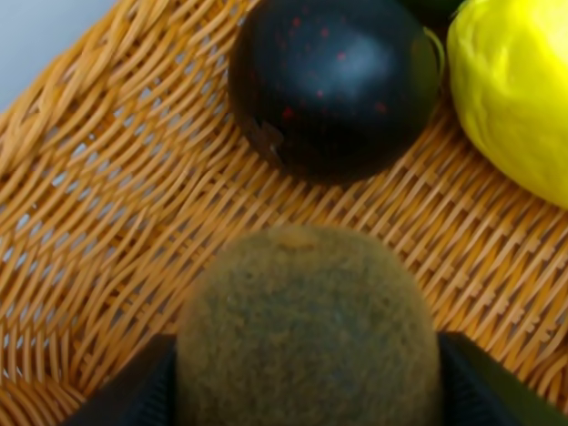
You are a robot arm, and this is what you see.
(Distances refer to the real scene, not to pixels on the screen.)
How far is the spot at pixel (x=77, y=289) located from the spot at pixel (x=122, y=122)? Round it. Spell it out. Five centimetres.
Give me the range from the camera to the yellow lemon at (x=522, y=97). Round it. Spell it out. Fifteen centimetres.
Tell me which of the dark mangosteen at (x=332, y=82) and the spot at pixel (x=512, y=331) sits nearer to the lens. The dark mangosteen at (x=332, y=82).
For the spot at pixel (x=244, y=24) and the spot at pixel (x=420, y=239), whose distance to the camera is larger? The spot at pixel (x=420, y=239).
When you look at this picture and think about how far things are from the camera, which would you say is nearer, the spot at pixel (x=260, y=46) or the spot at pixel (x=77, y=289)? The spot at pixel (x=260, y=46).
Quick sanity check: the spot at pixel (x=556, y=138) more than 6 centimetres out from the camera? Yes.
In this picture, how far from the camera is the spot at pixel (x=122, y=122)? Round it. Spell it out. Sixteen centimetres.
